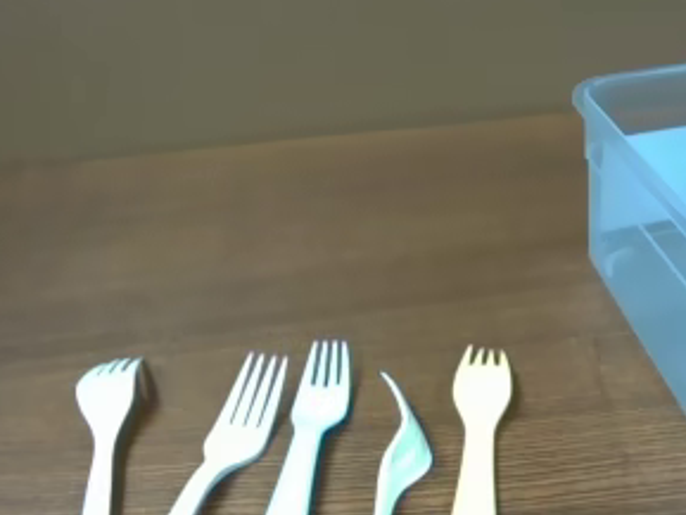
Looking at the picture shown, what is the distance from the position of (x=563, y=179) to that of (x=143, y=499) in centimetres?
33.6

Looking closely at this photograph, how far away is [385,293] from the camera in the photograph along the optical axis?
429 mm

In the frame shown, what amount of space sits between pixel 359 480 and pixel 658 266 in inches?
6.09

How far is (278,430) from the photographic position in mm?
348

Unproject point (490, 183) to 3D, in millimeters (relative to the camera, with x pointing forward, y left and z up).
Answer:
(519, -101, 49)

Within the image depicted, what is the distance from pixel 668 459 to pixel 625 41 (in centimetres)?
37.7

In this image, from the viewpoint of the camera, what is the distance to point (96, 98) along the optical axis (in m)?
0.617

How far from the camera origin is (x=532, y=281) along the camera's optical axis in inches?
16.48

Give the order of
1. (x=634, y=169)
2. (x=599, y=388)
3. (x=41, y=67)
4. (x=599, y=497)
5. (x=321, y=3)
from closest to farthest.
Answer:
(x=599, y=497), (x=634, y=169), (x=599, y=388), (x=321, y=3), (x=41, y=67)

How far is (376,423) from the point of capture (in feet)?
1.123

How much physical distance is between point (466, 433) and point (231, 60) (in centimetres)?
37.4

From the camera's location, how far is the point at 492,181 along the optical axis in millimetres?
522

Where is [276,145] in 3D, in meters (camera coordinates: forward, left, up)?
(0.619, 0.050, 0.087)

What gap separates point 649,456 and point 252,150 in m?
0.403

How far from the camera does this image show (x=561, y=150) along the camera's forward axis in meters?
0.547

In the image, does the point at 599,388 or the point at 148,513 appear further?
the point at 599,388

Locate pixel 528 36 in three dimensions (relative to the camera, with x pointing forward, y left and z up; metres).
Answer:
(0.576, -0.139, 0.165)

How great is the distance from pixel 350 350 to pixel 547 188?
7.69 inches

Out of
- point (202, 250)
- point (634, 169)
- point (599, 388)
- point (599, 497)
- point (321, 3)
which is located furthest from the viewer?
point (321, 3)

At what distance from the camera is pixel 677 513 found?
278 millimetres

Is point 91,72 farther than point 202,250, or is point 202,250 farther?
point 91,72

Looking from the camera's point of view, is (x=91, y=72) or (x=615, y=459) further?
(x=91, y=72)

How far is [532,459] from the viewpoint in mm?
311
